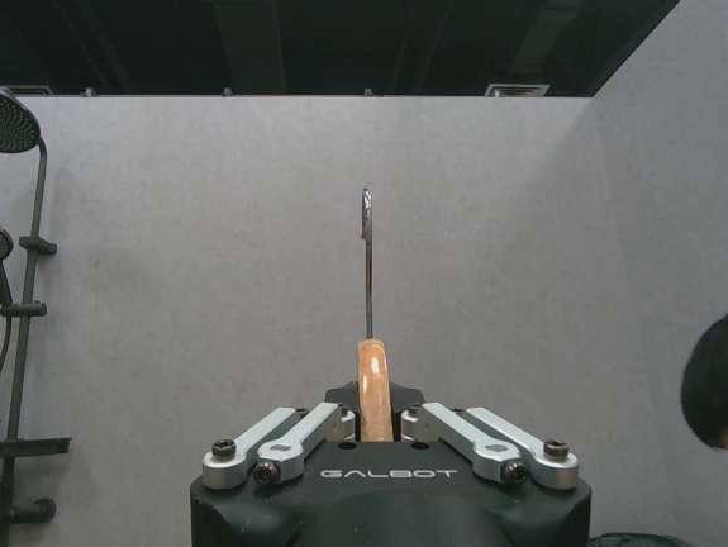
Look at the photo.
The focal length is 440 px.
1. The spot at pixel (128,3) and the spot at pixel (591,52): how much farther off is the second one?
1.07 metres
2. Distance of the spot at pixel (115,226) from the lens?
1.21 metres
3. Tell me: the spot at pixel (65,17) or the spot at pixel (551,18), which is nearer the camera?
the spot at pixel (65,17)
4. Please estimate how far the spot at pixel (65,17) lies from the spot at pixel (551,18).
3.40 metres
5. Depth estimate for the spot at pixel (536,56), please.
3.64 metres
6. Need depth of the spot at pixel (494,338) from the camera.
1.27 metres
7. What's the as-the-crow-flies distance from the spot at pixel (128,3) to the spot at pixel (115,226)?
2.47 metres
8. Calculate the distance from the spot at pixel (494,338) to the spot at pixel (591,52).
3.77 metres
